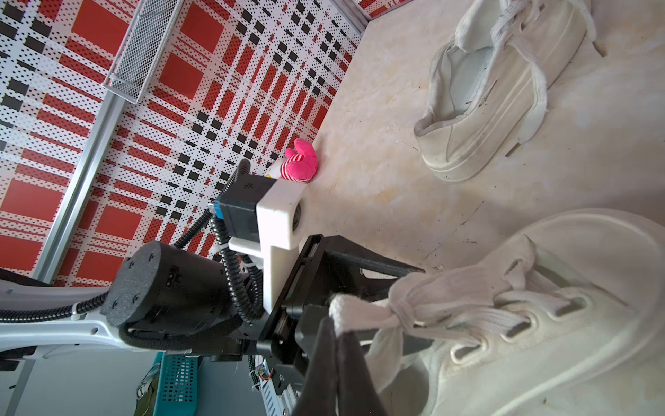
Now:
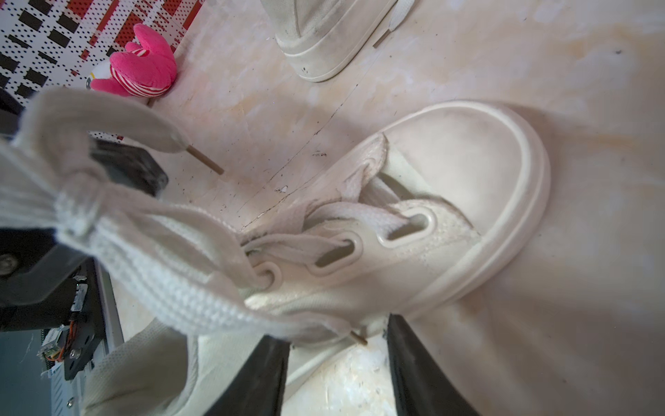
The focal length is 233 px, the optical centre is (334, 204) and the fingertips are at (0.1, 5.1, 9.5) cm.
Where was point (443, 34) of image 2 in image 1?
[576, 148]
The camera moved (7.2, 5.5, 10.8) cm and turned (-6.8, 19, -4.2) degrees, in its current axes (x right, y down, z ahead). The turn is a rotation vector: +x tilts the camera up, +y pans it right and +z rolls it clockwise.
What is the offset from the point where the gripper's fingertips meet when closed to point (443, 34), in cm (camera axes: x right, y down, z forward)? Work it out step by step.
Same point in image 1: (576, 148)
Lens distortion: small
Without the rotation = (576, 148) rotated by (6.8, -19, 4.2) degrees = (460, 146)
Disparity in y = 146 - 34 = 112 px
Pixels from centre = 146 - 204 = -58 px
Depth = (focal length * move down - pixels from centre * move ahead) / disparity = (233 * 5.5 - (-58) * 10.8) / 112 = (1281.5 - (-626.4)) / 112 = 1907.9 / 112 = 17.0 cm
Right of the camera ~ 8.0 cm
Down from the camera ~ -11.6 cm
Offset = (right, down, depth) - fingertips = (8.0, -11.6, 17.0) - (0.1, 5.1, 9.5) = (7.9, -16.7, 7.5) cm
Is that point where the fingertips would close? no
